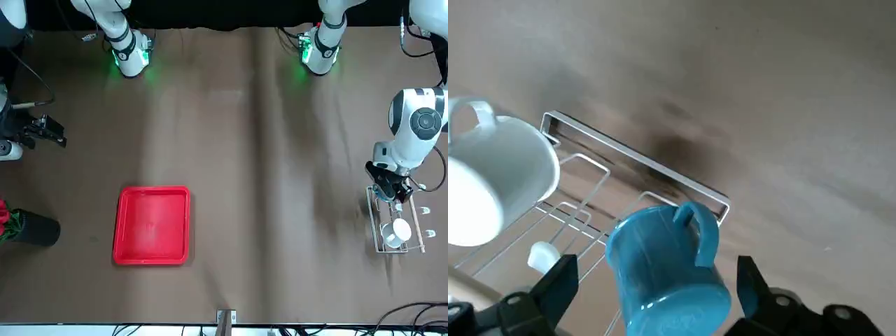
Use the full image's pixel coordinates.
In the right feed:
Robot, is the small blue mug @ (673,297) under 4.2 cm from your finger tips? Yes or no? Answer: Yes
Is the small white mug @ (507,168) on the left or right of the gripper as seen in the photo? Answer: Left
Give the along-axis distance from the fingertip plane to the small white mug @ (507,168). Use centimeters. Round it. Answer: About 2 cm
